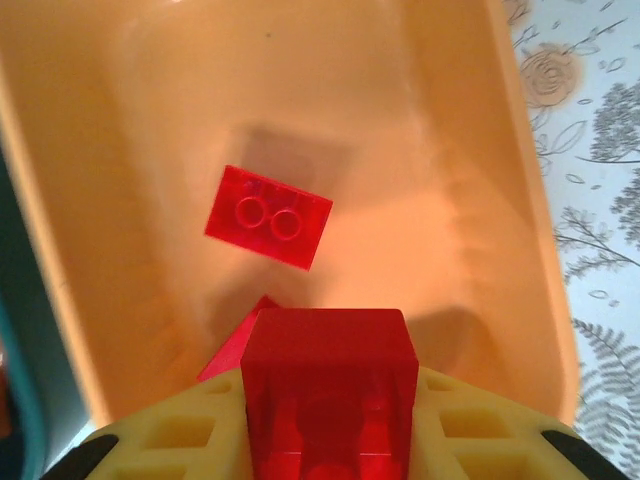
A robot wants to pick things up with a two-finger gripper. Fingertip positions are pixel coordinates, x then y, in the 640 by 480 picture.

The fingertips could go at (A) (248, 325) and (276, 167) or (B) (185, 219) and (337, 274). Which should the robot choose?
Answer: B

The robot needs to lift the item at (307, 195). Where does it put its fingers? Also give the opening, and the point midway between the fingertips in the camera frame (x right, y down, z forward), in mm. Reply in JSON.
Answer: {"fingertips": [[253, 272], [290, 161]], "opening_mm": 54, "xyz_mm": [-24, -10, 181]}

